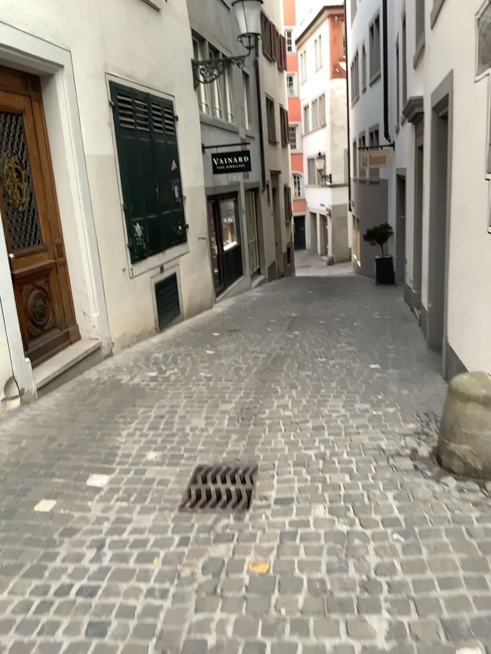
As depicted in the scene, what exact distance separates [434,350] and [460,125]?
6.75 feet

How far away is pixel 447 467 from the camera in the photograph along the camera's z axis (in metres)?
2.85

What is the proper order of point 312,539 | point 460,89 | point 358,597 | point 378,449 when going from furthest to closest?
1. point 460,89
2. point 378,449
3. point 312,539
4. point 358,597

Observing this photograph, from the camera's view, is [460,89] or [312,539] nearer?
[312,539]

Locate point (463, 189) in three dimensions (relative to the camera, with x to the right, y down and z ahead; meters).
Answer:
(1.44, -0.91, 3.67)

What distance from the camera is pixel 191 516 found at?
275 centimetres

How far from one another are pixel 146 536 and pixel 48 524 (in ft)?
1.71

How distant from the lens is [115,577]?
7.59ft

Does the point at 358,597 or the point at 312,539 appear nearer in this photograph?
the point at 358,597

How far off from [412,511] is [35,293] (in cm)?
378

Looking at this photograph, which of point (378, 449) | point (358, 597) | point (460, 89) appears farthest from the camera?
point (460, 89)

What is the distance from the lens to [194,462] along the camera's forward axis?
3332 millimetres

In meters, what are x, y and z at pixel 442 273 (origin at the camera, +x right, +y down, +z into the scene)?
(1.51, -0.40, 4.24)

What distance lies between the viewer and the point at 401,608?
1.99m

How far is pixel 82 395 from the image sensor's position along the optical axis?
460cm

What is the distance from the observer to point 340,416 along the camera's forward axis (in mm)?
3809

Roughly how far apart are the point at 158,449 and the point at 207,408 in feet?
2.35

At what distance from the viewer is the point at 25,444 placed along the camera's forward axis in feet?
12.0

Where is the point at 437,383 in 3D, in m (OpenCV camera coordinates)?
(1.51, 0.46, 4.35)

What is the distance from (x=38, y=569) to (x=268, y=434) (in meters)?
1.66

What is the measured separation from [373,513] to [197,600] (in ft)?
3.04

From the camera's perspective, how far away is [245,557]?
2369 millimetres

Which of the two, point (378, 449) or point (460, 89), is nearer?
point (378, 449)
